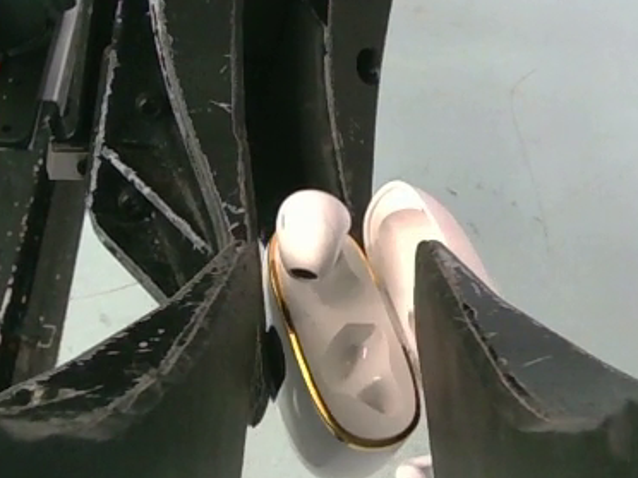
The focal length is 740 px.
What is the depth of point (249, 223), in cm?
16.3
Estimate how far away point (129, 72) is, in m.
0.18
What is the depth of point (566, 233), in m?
0.51
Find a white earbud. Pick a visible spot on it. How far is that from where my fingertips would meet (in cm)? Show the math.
Where the fingertips would meet: at (333, 258), depth ~ 14.9 cm
White earbud: at (312, 218), depth ~ 14.7 cm
Forward = object depth - fingertip depth = 14.7 - 14.9 = -0.2 cm
Right of the fingertips ~ -0.4 cm
Down from the fingertips ~ -0.8 cm
Distance = sqrt(forward**2 + right**2 + down**2) = sqrt((-0.2)**2 + (-0.4)**2 + (-0.8)**2) = 0.9 cm
